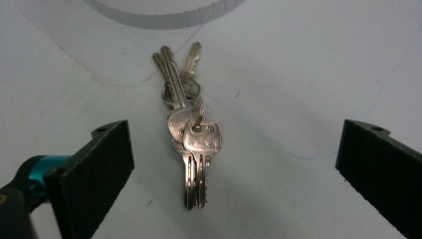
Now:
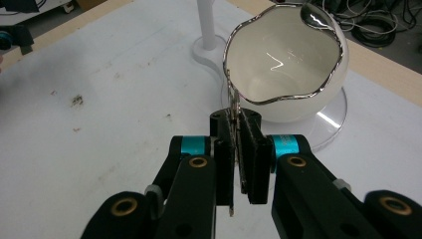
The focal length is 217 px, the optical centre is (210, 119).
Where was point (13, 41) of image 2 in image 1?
moved
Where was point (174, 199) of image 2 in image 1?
on the gripper
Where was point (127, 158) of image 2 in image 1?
out of view
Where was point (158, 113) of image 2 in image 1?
out of view
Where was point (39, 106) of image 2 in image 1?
out of view
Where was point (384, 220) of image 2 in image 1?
on the gripper
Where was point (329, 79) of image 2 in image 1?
out of view
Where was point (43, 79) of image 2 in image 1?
out of view
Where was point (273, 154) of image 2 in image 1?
on the gripper
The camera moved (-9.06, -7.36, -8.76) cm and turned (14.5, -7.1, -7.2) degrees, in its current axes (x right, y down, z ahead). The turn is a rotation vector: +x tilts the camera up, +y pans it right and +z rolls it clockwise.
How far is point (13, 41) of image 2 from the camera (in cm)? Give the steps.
In image 1: it moved, so can't triangulate
Depth ≈ 26.0 cm
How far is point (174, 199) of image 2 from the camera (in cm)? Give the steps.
In image 1: it moves with the camera, so can't triangulate
Depth ≈ 5.5 cm
